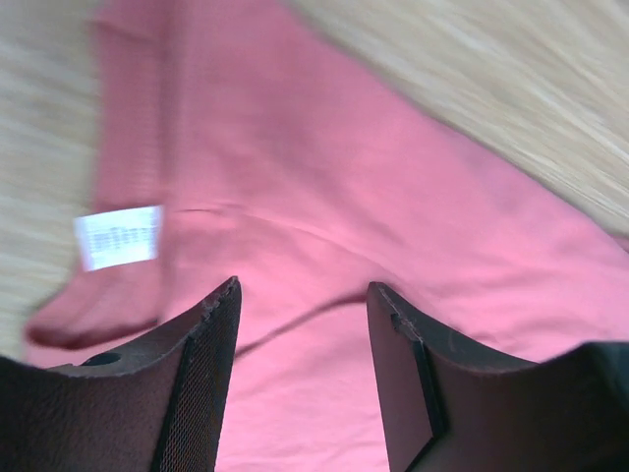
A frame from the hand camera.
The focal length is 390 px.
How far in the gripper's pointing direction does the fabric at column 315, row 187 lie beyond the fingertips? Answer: Approximately 0.070 m.
